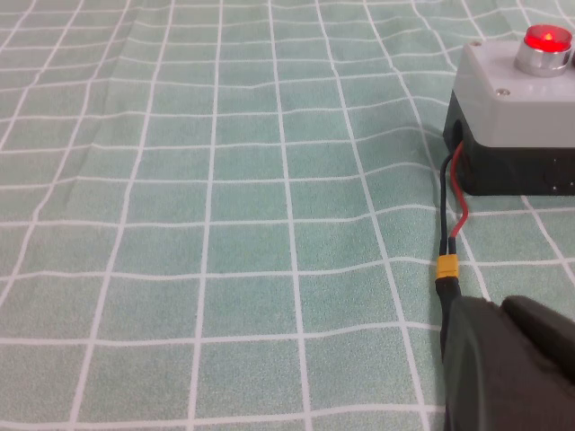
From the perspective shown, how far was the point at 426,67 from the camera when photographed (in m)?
0.442

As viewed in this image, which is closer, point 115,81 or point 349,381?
point 349,381

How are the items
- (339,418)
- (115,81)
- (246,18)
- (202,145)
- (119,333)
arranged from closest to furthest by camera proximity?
(339,418) < (119,333) < (202,145) < (115,81) < (246,18)

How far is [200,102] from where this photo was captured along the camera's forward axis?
1.401 feet

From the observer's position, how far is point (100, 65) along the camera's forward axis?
482mm

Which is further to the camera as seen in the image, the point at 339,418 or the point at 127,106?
the point at 127,106

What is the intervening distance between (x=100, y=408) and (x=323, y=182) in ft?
0.590

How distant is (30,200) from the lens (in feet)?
1.155

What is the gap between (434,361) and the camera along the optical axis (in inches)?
9.41

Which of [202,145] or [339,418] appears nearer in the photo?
[339,418]

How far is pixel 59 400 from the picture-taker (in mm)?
245

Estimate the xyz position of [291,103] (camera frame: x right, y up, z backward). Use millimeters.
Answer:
(1, 90, -417)

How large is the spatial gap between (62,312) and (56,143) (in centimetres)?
16.4

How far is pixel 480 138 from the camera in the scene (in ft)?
0.972

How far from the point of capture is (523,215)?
0.997 feet

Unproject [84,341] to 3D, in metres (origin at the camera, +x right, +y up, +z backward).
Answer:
(-0.100, -0.059, -0.267)

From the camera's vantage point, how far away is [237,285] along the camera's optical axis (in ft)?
0.934

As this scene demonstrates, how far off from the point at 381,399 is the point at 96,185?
230 mm

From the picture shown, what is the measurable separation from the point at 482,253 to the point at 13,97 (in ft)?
1.258

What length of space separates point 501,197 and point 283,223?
126mm

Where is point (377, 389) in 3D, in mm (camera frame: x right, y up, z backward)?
(37, -71, -232)

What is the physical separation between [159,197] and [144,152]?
0.180 feet

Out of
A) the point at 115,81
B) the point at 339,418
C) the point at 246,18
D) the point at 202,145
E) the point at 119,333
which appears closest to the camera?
the point at 339,418
